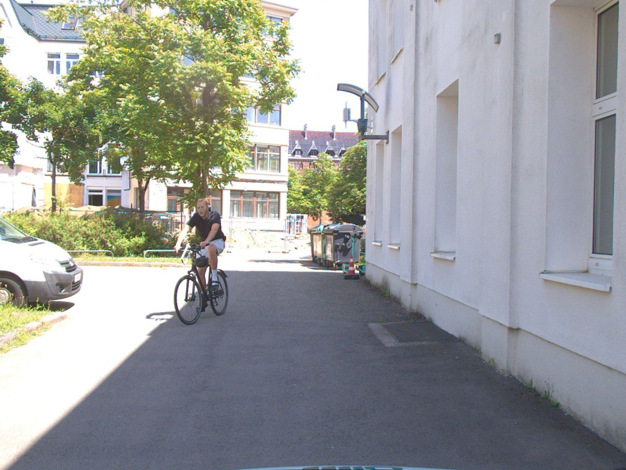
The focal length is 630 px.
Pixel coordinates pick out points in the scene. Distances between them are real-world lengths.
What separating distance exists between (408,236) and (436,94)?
2.53 meters

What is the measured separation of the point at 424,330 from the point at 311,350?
6.55 feet

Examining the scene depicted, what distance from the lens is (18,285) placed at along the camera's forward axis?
10199 millimetres

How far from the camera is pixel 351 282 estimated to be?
52.0 ft

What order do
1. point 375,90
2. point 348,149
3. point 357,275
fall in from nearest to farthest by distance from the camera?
point 375,90 → point 357,275 → point 348,149

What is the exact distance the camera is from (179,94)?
27.6m

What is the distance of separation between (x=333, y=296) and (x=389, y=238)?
1.71 metres

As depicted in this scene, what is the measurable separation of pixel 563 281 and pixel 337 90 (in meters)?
9.33

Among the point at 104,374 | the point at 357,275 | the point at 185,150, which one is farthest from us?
the point at 185,150

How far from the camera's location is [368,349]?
7672 millimetres

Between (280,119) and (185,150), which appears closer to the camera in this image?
(185,150)

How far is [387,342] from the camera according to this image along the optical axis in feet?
26.5

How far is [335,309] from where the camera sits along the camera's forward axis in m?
11.0

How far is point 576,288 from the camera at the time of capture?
16.6 ft

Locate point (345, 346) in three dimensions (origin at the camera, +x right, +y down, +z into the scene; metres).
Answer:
(0.40, 1.31, 7.82)

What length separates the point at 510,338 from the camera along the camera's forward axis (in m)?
6.25

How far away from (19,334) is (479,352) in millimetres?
5702

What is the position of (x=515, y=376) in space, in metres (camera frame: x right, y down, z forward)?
(1.97, 1.31, 6.12)

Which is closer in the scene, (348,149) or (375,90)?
(375,90)

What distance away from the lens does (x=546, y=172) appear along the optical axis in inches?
222

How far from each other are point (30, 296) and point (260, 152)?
4933 centimetres

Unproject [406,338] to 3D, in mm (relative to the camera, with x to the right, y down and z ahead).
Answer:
(1224, 1296, 8284)

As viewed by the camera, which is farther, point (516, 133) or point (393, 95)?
point (393, 95)
